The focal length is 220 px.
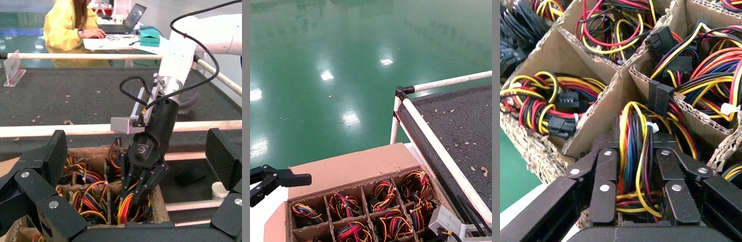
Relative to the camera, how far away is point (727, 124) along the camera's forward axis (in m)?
0.148

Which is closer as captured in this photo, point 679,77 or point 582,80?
point 679,77

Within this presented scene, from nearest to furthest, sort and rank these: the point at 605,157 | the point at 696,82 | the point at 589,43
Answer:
1. the point at 605,157
2. the point at 696,82
3. the point at 589,43

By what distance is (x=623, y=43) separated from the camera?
185mm

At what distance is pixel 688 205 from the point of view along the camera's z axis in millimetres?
81

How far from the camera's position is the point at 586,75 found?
0.861ft

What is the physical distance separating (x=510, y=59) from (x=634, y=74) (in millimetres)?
118

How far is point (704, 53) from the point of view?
0.587 ft

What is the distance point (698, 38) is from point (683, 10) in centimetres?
3.2

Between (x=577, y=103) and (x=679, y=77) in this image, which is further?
(x=577, y=103)

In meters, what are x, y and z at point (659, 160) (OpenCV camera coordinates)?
(0.019, 0.020, 0.111)

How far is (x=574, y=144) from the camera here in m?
0.168

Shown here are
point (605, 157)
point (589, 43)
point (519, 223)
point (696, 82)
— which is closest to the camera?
point (519, 223)

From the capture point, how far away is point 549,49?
0.697ft

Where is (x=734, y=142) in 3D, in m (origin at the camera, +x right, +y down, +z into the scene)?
(0.062, 0.012, 0.122)

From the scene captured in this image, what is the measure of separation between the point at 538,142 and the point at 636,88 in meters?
0.089

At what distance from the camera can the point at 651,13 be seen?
18.6 cm

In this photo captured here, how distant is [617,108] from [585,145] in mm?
40

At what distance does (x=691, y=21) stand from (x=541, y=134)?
0.153 m

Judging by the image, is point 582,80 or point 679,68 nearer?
point 679,68

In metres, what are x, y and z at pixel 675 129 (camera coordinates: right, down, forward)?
(0.042, 0.006, 0.170)

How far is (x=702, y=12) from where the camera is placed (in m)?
0.168

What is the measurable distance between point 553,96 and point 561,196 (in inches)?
5.32
